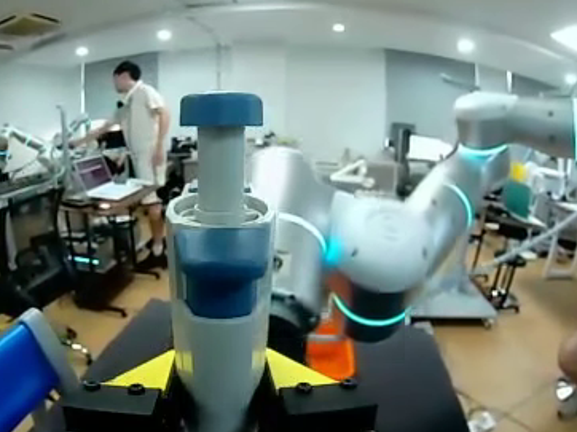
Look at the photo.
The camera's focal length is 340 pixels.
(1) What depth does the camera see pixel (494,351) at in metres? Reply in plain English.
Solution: As far as I can tell, pixel (494,351) is 1.77 m from the camera.
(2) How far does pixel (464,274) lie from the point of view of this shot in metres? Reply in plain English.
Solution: The depth at pixel (464,274) is 2.38 m.
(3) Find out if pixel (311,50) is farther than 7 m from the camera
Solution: Nope.
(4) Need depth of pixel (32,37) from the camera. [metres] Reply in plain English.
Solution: From the viewpoint of this photo, pixel (32,37) is 2.99 m away.
